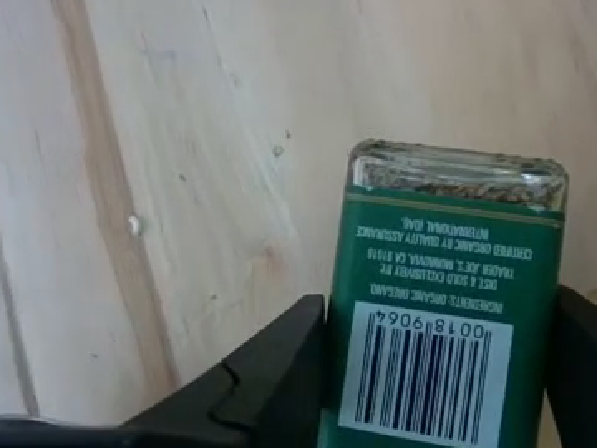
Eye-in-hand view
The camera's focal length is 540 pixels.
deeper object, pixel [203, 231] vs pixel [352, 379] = pixel [203, 231]
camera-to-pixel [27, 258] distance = 17 cm
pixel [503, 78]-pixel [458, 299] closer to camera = pixel [458, 299]
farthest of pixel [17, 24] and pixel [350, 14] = pixel [17, 24]
